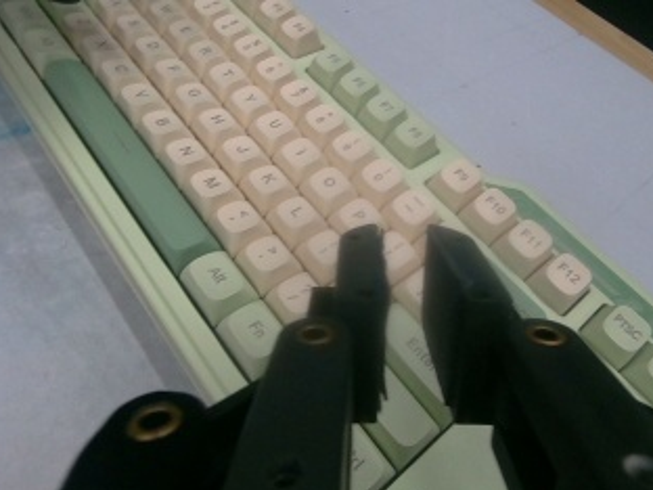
Would you mind estimating how wide the green space bar at (x=183, y=239) is? Answer in mm. Use a full sentence. A grasp on the green space bar at (x=183, y=239) requires a jaw opening of about 16 mm.
Report the point-to-point distance between the green space bar at (x=183, y=239) and the keyboard at (x=235, y=145). Answer in mm. Use a full sentence. Between the green space bar at (x=183, y=239) and the keyboard at (x=235, y=145), the distance is 48 mm.
